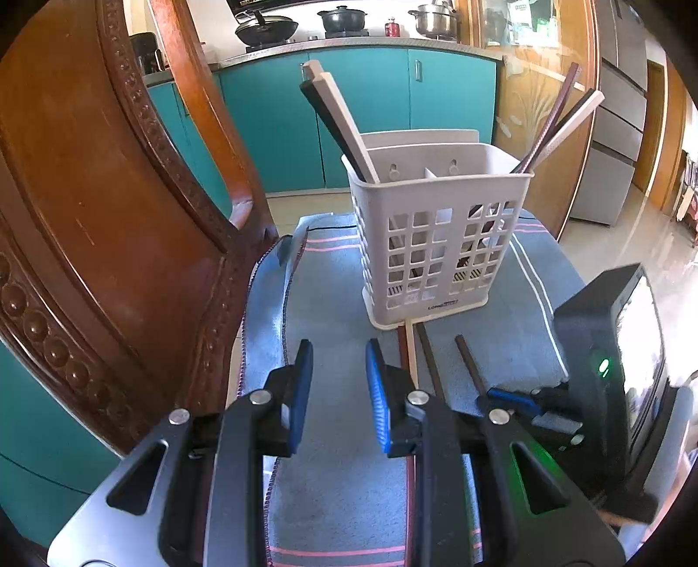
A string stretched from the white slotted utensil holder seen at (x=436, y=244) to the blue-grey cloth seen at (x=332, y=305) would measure 127 mm.
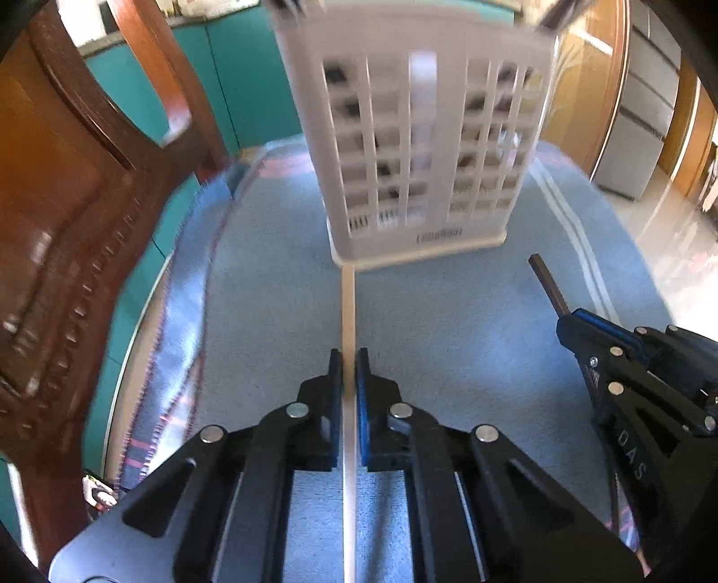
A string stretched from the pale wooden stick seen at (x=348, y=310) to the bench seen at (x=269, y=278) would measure 54 mm.
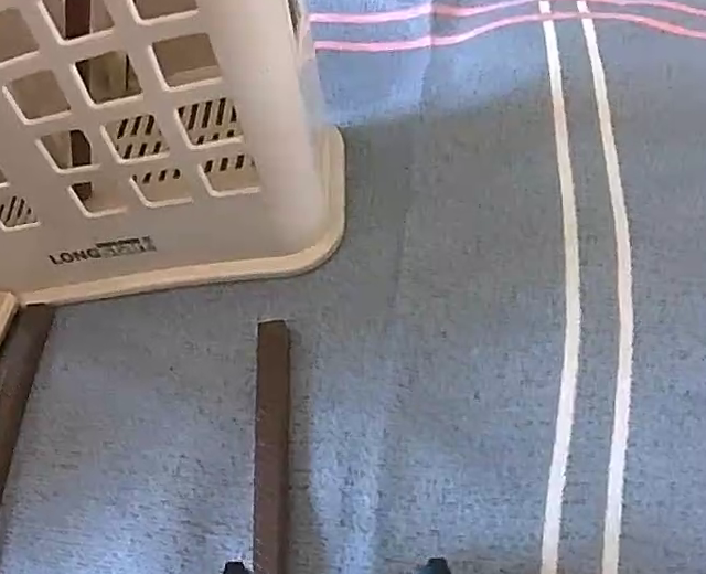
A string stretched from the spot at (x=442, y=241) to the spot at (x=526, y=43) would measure 88 mm.
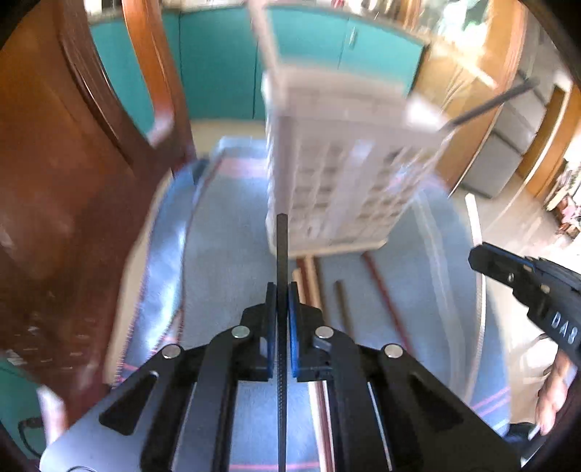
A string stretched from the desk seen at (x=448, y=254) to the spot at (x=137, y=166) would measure 357 mm.
